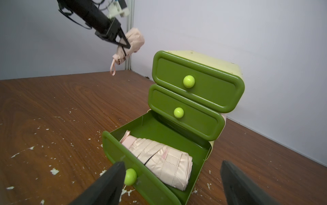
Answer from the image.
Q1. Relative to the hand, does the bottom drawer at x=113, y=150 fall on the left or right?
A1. left

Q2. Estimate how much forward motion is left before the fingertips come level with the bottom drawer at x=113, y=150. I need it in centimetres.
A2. roughly 10.9 centimetres

